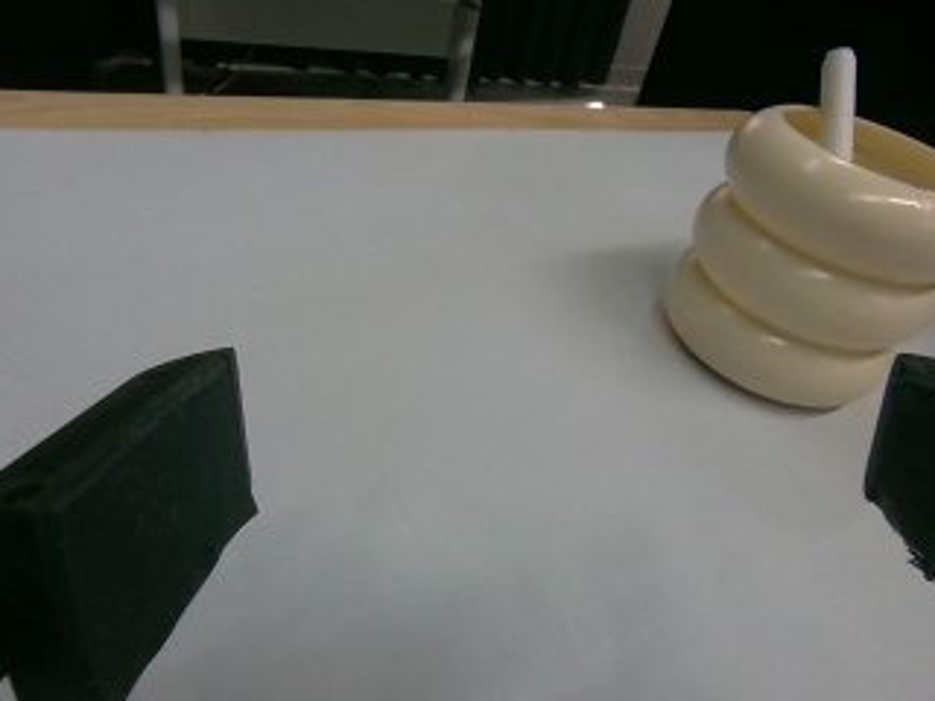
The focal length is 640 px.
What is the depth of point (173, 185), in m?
0.30
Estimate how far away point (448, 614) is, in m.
0.17
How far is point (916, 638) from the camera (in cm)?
19.6
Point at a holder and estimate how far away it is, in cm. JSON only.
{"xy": [825, 276], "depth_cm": 23.1}
